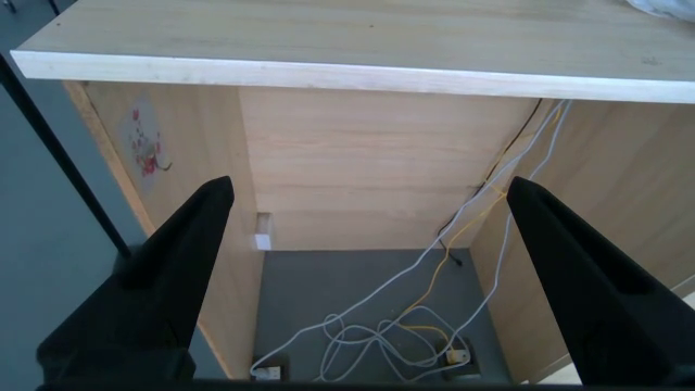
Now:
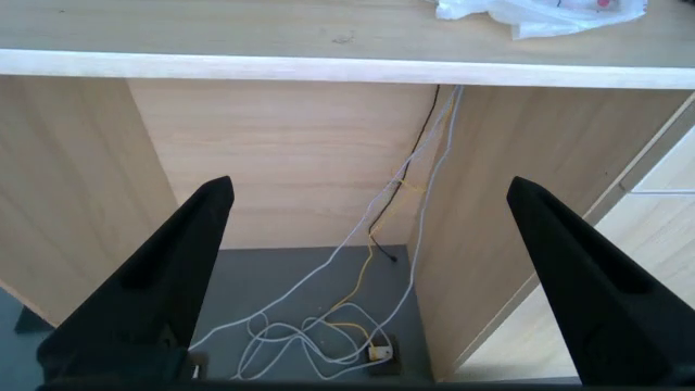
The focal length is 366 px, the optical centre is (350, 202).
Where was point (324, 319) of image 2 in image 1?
[398, 322]
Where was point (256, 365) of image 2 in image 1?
[338, 367]
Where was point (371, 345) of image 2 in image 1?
[451, 349]
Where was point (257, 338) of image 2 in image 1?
[336, 340]
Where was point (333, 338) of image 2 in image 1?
[410, 341]
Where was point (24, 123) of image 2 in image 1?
[197, 128]
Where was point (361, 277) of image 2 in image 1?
[429, 280]
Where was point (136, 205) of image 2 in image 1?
[241, 209]
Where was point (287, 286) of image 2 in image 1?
[358, 288]
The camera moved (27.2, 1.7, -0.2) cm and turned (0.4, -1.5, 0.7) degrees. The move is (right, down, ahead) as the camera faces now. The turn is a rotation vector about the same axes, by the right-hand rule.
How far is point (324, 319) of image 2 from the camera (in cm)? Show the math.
Match in image 1: (398, 322)
Lens distortion: small
Without the rotation = (398, 322) rotated by (-0.4, 1.5, -0.7) degrees = (409, 325)
Shift in x = 409 − 324 = 85 px
Pixels from centre = 409 − 350 = 59 px
Depth = (focal length × move right − pixels from centre × move ahead) ÷ shift = (366 × 27.2 − 59 × (-0.2)) ÷ 85 = (9955.2 − (-11.8)) ÷ 85 = 9967 ÷ 85 = 117.3 cm
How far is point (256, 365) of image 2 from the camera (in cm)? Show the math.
Match in image 1: (338, 367)
Lens distortion: small
Without the rotation = (338, 367) rotated by (-0.4, 1.5, -0.7) degrees = (350, 370)
Shift in x = 350 − 256 = 94 px
Pixels from centre = 350 − 350 = 0 px
Depth = (focal length × move right − pixels from centre × move ahead) ÷ shift = (366 × 27.2 − 0 × (-0.2)) ÷ 94 = (9955.2 − 0) ÷ 94 = 9955.2 ÷ 94 = 105.9 cm
